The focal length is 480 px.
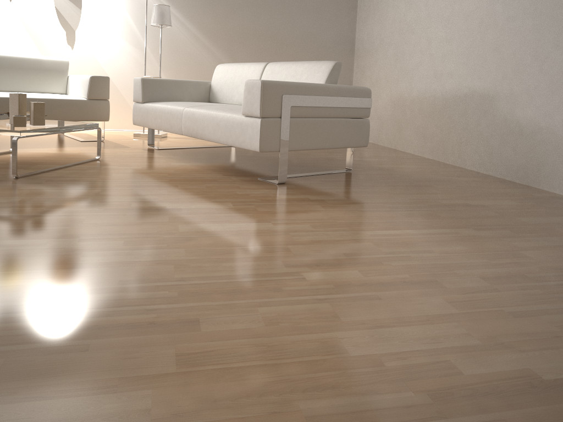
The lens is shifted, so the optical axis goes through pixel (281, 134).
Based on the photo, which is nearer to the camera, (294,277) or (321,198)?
(294,277)

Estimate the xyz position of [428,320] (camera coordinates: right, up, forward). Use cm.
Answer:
(35, -44, 114)

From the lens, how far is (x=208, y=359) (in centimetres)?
93

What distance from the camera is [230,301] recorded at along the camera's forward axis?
1.19m

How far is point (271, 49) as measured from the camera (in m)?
5.64

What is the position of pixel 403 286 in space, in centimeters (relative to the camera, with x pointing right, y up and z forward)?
(34, -42, 134)

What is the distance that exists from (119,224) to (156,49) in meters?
3.84

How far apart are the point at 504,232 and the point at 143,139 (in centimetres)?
348

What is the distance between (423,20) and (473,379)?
388 cm

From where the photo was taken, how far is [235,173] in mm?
2974

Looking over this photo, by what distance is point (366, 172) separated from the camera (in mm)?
3261

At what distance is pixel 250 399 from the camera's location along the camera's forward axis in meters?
0.82

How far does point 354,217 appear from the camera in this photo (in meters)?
2.05

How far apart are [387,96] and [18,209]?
3817 mm

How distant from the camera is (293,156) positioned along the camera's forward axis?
3.91 m

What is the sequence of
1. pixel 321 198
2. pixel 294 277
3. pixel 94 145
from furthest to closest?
pixel 94 145, pixel 321 198, pixel 294 277

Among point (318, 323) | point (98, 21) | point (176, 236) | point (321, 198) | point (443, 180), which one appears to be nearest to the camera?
point (318, 323)

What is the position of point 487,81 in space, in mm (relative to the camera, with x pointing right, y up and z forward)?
(1488, 379, 3479)

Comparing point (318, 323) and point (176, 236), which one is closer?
point (318, 323)

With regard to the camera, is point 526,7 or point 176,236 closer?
point 176,236

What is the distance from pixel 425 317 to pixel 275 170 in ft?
6.76

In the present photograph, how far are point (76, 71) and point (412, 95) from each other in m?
3.50

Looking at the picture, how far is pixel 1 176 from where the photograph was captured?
8.42ft
